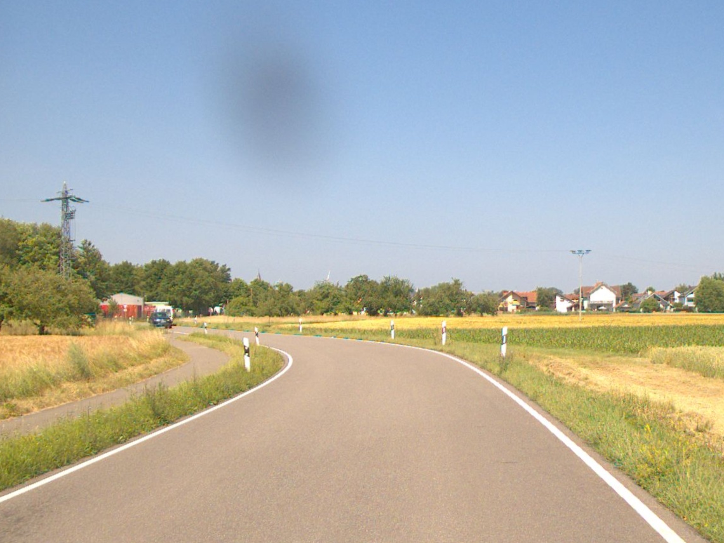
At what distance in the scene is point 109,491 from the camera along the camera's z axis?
9631 millimetres

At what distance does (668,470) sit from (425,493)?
2.08 m

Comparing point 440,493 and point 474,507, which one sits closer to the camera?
point 474,507

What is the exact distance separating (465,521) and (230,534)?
66.5 inches

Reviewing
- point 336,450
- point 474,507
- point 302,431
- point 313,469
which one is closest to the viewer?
point 474,507

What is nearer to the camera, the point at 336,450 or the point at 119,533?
the point at 119,533

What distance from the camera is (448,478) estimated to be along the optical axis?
30.2 feet

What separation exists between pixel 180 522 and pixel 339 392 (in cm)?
1317

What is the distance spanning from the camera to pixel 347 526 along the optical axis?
7340 mm

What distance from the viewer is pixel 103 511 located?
28.2 ft

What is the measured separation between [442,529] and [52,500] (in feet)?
12.9

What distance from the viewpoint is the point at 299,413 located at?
1666cm

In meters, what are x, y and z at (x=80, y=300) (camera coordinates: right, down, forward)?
(-20.92, 2.07, 79.18)

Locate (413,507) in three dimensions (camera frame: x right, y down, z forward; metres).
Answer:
(0.40, 1.76, 7.99)

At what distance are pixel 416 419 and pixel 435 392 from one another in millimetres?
4909

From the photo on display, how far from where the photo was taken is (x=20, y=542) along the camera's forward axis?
24.8 ft

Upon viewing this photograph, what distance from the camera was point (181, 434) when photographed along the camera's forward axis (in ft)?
47.3

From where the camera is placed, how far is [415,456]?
1073 cm

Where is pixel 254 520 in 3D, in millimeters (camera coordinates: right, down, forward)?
(-802, 1777, 7735)

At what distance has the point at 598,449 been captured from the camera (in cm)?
1081

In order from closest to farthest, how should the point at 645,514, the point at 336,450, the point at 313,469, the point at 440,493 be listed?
the point at 645,514 < the point at 440,493 < the point at 313,469 < the point at 336,450

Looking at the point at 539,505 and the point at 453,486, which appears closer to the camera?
the point at 539,505

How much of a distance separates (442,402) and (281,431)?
3.88 m
